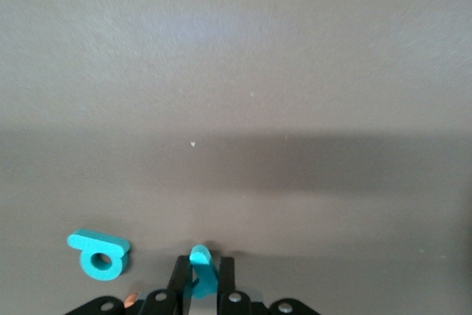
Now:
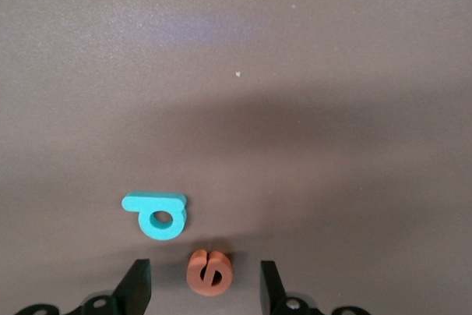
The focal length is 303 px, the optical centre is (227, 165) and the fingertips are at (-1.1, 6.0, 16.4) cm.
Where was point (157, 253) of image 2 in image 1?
[94, 290]
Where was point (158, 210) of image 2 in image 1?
[100, 252]
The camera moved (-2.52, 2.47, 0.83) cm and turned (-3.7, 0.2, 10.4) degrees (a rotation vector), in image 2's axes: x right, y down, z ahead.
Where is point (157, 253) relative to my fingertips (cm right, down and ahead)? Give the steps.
Same point in image 1: (94, 290)
Lens distortion: small
Corrected for the turn = (94, 290) rotated by (3.7, -0.2, -10.4) degrees = (119, 289)
Parallax in x = 119 - 157 = -38 px
Pixels from centre = 119 - 227 = -108 px
Depth = (focal length · move right - pixels from centre · move ahead) / parallax = (303 · (-2.52) - (-108) · 0.83) / (-38) = (-763.56 - (-89.64)) / (-38) = -673.92 / (-38) = 17.7 cm
Right of the camera = (x - centre x) · depth / focal length = (157 - 227) · 17.7 / 303 = -4.1 cm
Down from the camera = (y - centre y) · depth / focal length = (253 - 165) · 17.7 / 303 = 5.1 cm
From the fingertips = (right, down, depth) - fingertips = (-4.1, 5.1, 17.7) - (-1.1, 6.0, 16.4) = (-3.0, -0.9, 1.3) cm
Is that point where the fingertips would close? maybe
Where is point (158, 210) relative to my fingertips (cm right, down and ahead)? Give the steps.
Same point in image 1: (100, 252)
Lens distortion: small
Corrected for the turn = (100, 252) rotated by (3.7, -0.2, -10.4) degrees = (117, 252)
Parallax in y = 252 - 210 = 42 px
Pixels from centre = 252 - 165 = 87 px
Depth = (focal length · move down - pixels from centre · move ahead) / parallax = (303 · 2.47 - 87 · 0.83) / 42 = (748.41 - 72.21) / 42 = 676.2 / 42 = 16.1 cm
Right of the camera = (x - centre x) · depth / focal length = (158 - 227) · 16.1 / 303 = -3.7 cm
Down from the camera = (y - centre y) · depth / focal length = (210 - 165) · 16.1 / 303 = 2.4 cm
From the fingertips = (right, down, depth) - fingertips = (-3.7, 2.4, 16.1) - (-1.1, 6.0, 16.4) = (-2.6, -3.6, -0.3) cm
Is that point where the fingertips would close? no
